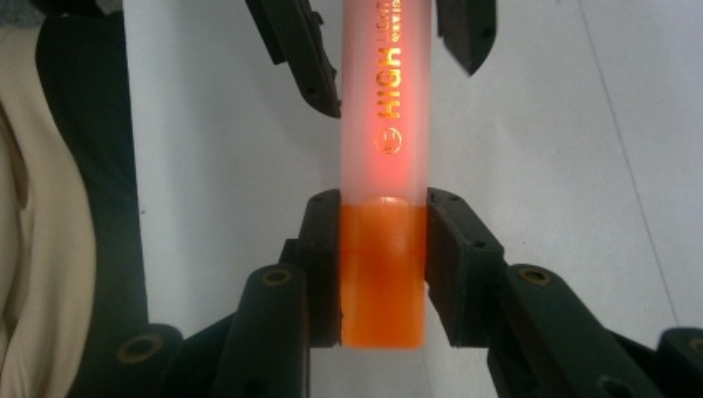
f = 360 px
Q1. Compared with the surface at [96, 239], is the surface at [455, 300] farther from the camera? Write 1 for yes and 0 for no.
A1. 0

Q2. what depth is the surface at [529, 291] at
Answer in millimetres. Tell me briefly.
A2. About 62 mm.

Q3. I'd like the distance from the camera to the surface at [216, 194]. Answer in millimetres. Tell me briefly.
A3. Its depth is about 151 mm.

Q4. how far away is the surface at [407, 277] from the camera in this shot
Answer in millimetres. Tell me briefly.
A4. Close to 79 mm.

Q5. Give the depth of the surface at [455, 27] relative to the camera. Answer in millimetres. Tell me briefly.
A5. Looks like 100 mm.

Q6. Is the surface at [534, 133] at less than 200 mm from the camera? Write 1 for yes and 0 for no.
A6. 1

